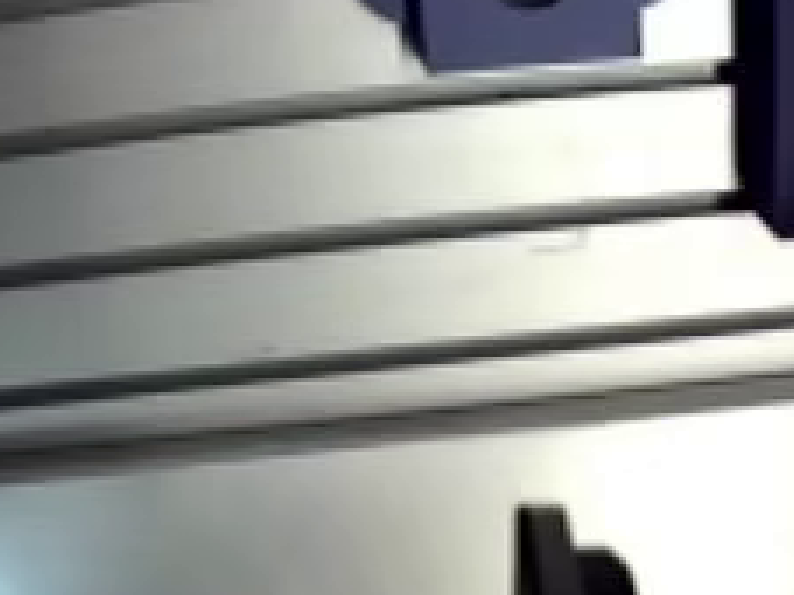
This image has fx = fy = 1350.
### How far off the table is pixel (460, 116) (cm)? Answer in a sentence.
It's 0.0 cm up.

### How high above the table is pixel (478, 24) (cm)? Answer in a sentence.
Its height is 2.5 cm.

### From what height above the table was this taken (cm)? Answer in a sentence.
The camera is at 46.9 cm.

